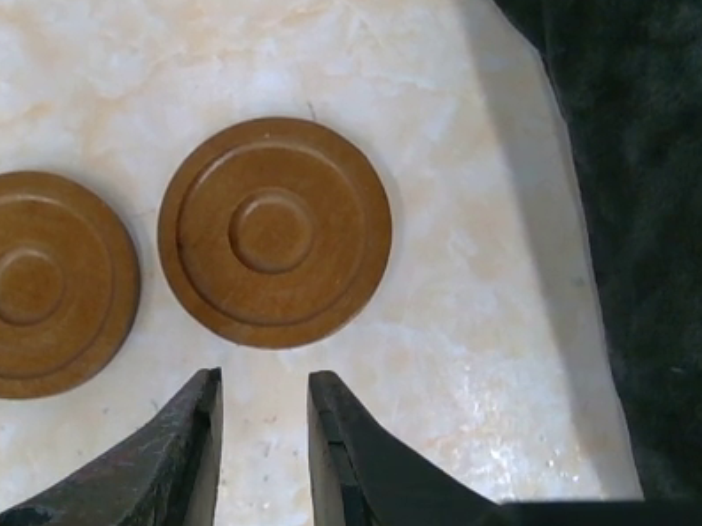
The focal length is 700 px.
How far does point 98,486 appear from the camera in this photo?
83 millimetres

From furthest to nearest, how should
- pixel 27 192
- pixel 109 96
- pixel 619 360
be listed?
pixel 109 96 → pixel 27 192 → pixel 619 360

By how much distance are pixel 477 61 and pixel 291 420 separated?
0.636 ft

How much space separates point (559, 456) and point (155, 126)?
24.5cm

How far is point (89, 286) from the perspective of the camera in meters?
0.32

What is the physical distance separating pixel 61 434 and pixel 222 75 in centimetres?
19.1

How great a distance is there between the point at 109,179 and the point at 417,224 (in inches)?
5.94

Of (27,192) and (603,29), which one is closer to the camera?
(603,29)

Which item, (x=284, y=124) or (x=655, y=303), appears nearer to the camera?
(x=655, y=303)

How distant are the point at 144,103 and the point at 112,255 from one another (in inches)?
3.13

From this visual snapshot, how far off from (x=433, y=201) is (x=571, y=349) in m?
0.09

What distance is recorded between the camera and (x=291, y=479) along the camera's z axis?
0.31 m

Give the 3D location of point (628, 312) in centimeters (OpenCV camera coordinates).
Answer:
(10.7, 1.9, 27.9)

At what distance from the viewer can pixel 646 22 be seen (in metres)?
0.23

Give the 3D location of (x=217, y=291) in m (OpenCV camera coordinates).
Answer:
(-0.062, 0.013, 0.317)

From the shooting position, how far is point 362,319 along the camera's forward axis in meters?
0.33

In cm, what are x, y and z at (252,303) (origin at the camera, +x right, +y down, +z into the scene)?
(-4.5, 1.9, 31.6)

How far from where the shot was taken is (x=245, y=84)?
0.34 metres

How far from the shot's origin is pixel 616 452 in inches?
12.57

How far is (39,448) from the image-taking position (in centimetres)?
31.1

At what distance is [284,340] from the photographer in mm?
314

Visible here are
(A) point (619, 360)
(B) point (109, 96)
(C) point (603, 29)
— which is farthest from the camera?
(B) point (109, 96)
